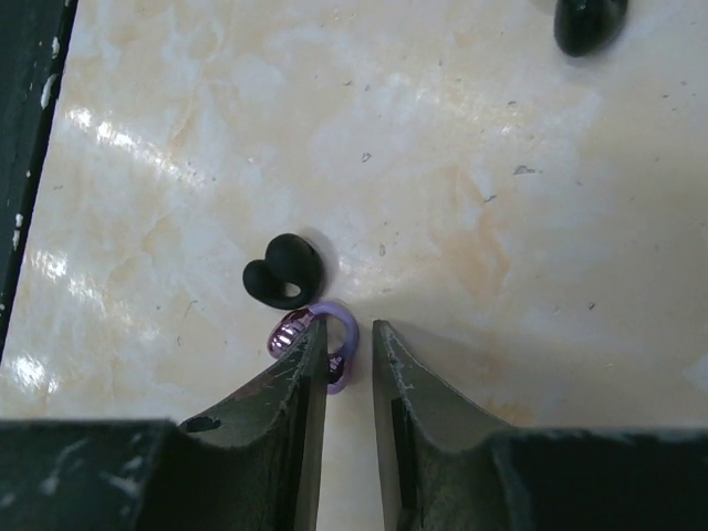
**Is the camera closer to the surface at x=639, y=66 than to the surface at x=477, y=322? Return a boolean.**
True

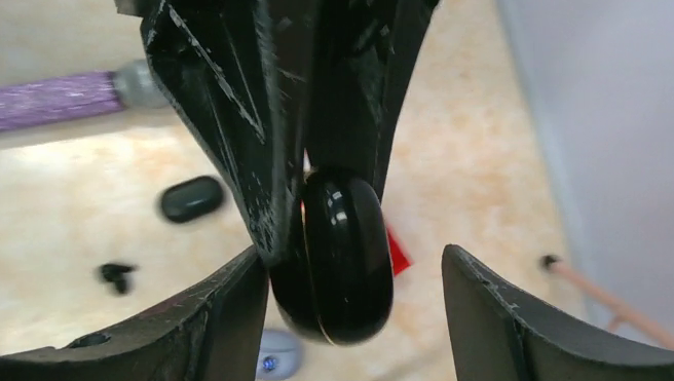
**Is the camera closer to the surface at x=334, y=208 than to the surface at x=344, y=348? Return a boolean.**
True

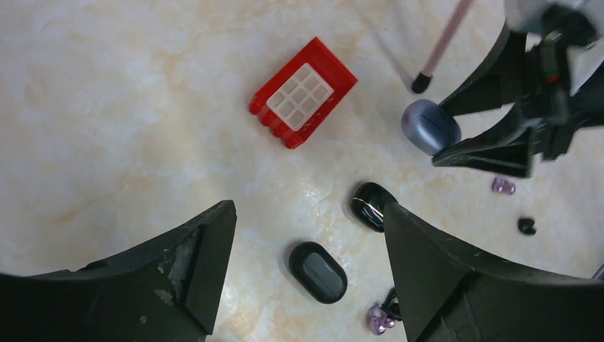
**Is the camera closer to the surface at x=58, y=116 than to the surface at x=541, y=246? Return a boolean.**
True

